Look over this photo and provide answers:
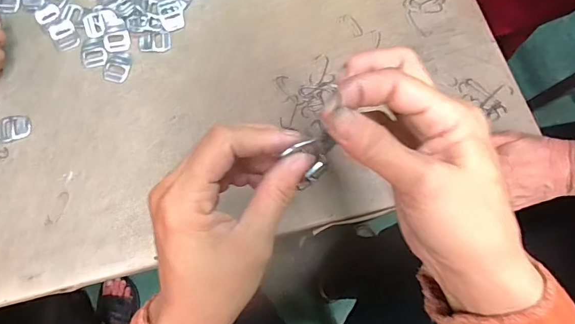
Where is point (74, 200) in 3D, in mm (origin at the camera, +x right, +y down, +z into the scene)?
(-230, 42, 409)

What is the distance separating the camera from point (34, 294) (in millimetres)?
378

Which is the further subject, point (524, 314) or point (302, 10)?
point (302, 10)

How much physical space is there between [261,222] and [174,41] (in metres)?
0.342

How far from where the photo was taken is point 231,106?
0.451 meters

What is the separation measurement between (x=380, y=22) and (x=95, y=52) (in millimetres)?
348

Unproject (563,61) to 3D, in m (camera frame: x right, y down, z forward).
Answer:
(0.881, -0.327, 1.359)

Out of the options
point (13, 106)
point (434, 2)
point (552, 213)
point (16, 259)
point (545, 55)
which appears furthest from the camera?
point (545, 55)

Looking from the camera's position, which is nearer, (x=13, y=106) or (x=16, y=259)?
(x=16, y=259)

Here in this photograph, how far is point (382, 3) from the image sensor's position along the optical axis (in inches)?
19.60

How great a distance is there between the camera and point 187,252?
0.186 m

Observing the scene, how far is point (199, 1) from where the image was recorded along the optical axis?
18.86 inches

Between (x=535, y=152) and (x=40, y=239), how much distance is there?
515mm

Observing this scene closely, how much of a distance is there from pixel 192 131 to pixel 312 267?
32.33 inches

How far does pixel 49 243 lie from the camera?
395 millimetres

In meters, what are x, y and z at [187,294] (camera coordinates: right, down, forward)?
(-0.049, 0.064, 0.191)

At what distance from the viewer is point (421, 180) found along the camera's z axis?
0.182 metres

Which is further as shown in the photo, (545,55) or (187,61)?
(545,55)

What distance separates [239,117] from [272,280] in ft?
2.647

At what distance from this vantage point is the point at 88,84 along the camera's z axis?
44.2cm

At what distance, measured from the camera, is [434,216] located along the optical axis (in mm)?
184

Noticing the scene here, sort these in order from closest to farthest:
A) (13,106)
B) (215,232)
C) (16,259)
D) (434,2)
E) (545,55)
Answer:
(215,232)
(16,259)
(13,106)
(434,2)
(545,55)

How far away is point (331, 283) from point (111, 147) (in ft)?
2.603
